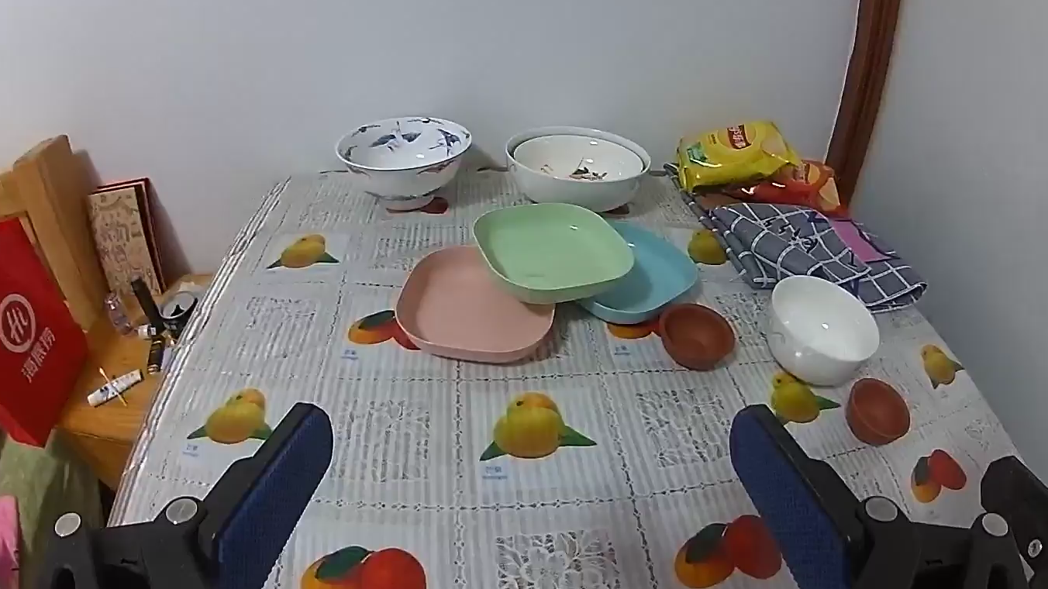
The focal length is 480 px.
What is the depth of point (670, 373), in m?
0.407
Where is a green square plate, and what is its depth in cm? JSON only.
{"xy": [553, 251], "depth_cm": 48.3}
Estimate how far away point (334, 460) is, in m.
0.313
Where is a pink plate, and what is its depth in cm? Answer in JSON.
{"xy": [463, 319], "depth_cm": 43.9}
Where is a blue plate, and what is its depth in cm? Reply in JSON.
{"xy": [649, 280], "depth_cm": 50.0}
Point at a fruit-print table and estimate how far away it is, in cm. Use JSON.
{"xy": [541, 509], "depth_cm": 29.7}
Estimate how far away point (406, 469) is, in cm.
31.4
